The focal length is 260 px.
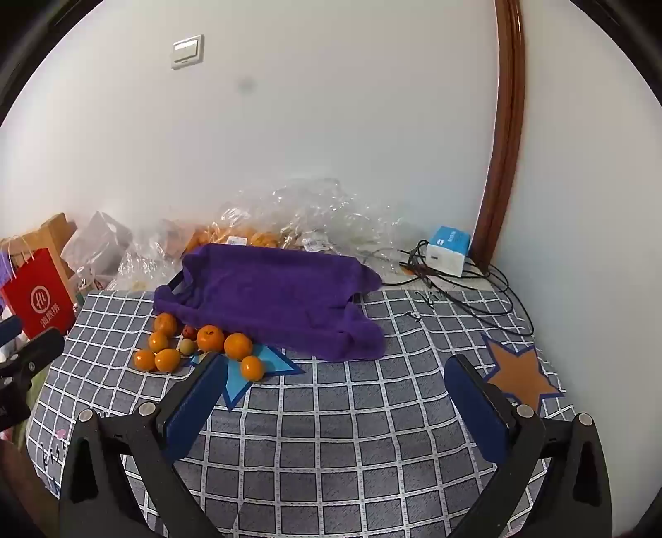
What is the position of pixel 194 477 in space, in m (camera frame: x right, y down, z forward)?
(-0.151, 0.209, 0.179)

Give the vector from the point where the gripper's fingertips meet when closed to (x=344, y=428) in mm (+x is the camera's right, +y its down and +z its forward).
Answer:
(8, 130, 124)

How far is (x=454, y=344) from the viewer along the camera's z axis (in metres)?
0.36

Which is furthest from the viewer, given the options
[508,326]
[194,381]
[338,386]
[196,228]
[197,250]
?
[196,228]

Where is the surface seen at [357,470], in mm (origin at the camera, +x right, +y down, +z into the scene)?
(22, 196, 211)

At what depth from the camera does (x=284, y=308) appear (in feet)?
1.34

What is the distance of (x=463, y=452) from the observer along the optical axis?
0.22m

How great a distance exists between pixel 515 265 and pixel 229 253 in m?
0.68

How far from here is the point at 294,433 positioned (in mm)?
244

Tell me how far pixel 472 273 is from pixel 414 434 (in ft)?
1.39

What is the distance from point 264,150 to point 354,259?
0.34 meters

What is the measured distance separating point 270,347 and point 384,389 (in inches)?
6.65

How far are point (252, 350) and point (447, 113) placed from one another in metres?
0.66

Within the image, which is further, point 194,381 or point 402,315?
point 402,315

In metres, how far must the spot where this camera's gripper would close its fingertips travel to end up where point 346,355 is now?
0.22

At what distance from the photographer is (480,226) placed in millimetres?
624

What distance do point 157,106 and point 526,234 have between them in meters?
0.99

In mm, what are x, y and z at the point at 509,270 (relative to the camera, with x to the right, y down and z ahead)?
(447, -27, 549)

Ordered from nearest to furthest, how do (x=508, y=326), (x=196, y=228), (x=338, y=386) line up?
(x=338, y=386) → (x=508, y=326) → (x=196, y=228)

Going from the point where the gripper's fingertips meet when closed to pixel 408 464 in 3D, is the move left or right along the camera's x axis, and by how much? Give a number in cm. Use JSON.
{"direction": "right", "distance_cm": 7.7}

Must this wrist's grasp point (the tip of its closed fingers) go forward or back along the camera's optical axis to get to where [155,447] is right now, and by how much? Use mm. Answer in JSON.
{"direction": "back", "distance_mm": 84}

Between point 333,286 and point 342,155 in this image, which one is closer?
point 333,286

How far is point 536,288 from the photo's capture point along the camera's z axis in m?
0.44

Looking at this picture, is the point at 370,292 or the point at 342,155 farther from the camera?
the point at 342,155

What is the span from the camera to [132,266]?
16.80 inches

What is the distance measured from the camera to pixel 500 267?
58.8 cm

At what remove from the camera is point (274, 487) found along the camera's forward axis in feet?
0.62
